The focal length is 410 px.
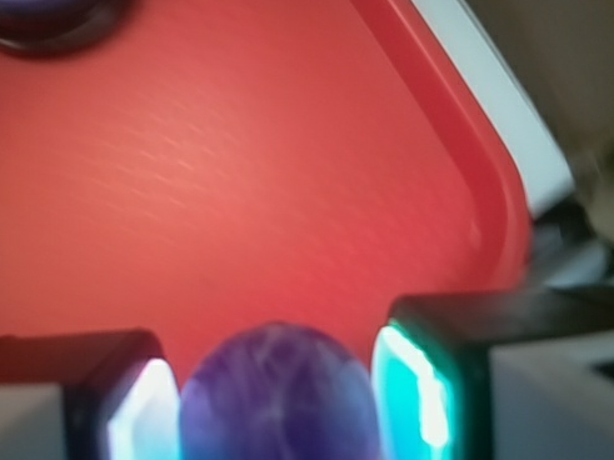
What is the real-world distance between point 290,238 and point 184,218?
1.88 inches

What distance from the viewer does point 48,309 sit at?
0.541 ft

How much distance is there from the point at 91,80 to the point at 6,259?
87 millimetres

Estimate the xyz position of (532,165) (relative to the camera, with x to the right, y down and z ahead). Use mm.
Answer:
(114, -32, 211)

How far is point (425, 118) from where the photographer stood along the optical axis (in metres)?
0.20

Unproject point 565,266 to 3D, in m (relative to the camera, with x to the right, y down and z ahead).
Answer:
(0.121, 0.017, 0.195)

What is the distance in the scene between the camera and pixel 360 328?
188mm

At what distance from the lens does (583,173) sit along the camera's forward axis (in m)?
0.21

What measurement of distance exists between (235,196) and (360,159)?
61mm

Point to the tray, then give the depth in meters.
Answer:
[271,191], 0.186 meters

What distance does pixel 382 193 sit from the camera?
19.5 cm

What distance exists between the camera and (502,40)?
21.6 cm

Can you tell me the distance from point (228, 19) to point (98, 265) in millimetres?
128

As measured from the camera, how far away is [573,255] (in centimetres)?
19.8

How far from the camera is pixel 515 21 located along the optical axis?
209 millimetres

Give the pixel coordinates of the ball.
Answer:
[279,410]
